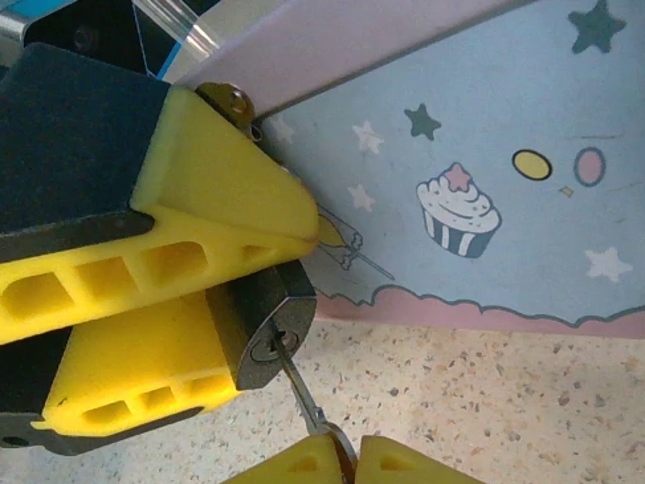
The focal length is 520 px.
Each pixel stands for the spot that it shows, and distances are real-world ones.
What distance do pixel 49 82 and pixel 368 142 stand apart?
6.1cm

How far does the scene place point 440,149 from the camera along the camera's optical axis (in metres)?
0.09

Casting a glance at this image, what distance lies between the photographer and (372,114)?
3.58 inches

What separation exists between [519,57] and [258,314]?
0.218 feet

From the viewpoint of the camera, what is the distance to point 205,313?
0.12 metres

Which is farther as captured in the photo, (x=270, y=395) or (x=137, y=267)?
(x=270, y=395)

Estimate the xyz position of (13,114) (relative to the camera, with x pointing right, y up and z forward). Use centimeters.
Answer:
(-5.4, 2.2, 9.4)

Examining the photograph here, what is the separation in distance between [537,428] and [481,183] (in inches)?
3.84

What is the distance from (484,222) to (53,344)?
9.5 cm

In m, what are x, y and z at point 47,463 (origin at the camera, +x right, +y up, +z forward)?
(-0.195, -0.157, 0.363)

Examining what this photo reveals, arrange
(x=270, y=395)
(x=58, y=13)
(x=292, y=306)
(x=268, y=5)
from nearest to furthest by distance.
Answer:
(x=292, y=306), (x=58, y=13), (x=270, y=395), (x=268, y=5)

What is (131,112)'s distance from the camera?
0.10 m

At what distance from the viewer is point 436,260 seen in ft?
0.33

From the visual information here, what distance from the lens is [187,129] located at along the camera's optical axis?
100 mm

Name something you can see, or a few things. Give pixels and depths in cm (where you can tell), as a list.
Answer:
- padlock (260, 340): 10.8 cm
- thin silvery key (309, 403)
- speckled table (580, 415): 14.0 cm

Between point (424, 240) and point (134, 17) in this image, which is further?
point (134, 17)

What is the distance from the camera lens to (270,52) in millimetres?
95

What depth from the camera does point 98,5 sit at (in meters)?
0.15
